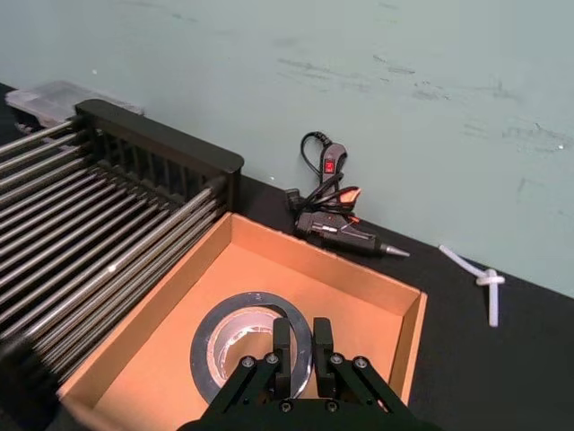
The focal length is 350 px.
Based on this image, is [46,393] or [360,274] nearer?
[46,393]

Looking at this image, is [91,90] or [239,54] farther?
[91,90]

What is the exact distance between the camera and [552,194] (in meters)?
0.320

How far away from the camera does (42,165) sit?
37.4 cm

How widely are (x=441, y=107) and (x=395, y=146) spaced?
0.190 ft

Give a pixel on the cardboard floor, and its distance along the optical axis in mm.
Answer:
(297, 278), 351 mm

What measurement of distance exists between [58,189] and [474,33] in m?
0.442

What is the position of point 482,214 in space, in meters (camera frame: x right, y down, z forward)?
(0.198, -0.007, 0.360)

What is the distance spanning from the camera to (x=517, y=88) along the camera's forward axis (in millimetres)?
284

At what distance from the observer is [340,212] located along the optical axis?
0.370 m

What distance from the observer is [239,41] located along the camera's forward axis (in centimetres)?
37.1

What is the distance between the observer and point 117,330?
24.8cm

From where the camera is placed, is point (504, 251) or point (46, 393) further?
point (504, 251)

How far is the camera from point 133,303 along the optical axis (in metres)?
0.278

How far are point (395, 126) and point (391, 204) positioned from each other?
93 millimetres

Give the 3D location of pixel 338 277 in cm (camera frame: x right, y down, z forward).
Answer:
(4.7, 5.4, 33.7)

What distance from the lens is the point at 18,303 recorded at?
0.283m

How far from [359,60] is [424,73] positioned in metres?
0.060
